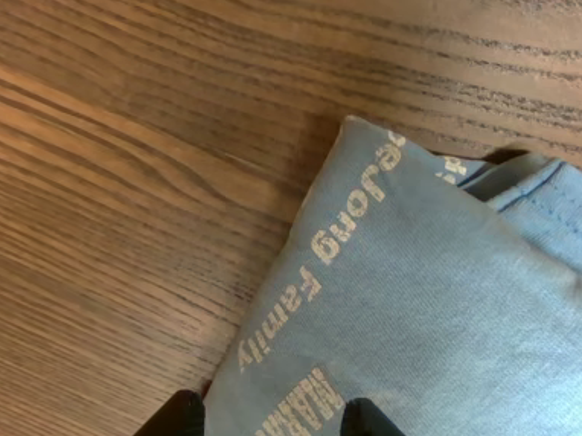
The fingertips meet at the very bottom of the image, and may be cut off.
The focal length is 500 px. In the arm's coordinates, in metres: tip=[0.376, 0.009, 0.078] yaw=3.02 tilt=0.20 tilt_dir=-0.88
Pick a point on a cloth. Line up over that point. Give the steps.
Cloth: pixel (476, 301)
Going straight down, the gripper lands at: (302, 286)
Gap right in the image ≈ 0.051 m
Gap up in the image ≈ 0.000 m
Image right, in the arm's axes = (cos(yaw), sin(yaw)) = (cos(3.02), sin(3.02)) = (-0.993, 0.121)
Image up, in the arm's axes = (-sin(yaw), cos(yaw)) = (-0.121, -0.993)
Move = gap right × image right + gap up × image up = 0.051 × (-0.993, 0.121) + 0.000 × (-0.121, -0.993) = (-0.051, 0.006) m
Target = tip + move = (0.376, 0.009) + (-0.051, 0.006) = (0.325, 0.015) m
Distance to move = √((-0.051)² + 0.006²) = 0.051 m
Lined up to begin with (within 0.02 m)? 0.051 ≥ 0.02, so no
